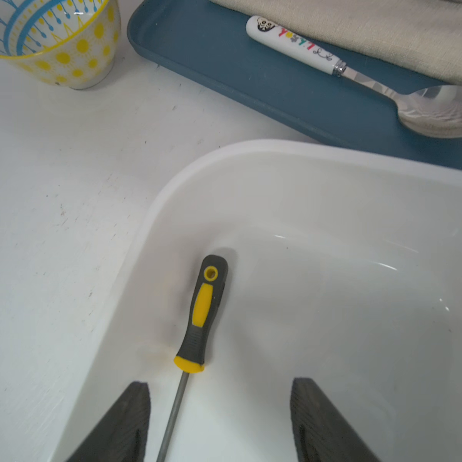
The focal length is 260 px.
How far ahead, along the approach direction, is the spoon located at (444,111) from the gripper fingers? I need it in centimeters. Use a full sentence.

To be level with the spoon located at (444,111), the gripper must still advance 10.6 centimeters.

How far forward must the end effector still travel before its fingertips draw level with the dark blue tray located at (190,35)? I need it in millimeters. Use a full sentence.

The forward distance from the fingertips along the gripper's pointing direction to the dark blue tray located at (190,35) is 220 millimeters.

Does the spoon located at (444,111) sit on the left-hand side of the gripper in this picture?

No

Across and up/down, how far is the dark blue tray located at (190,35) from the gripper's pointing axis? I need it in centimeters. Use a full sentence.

The alignment correction needed for the dark blue tray located at (190,35) in the gripper's frame is 1.4 centimeters left and 13.7 centimeters up.

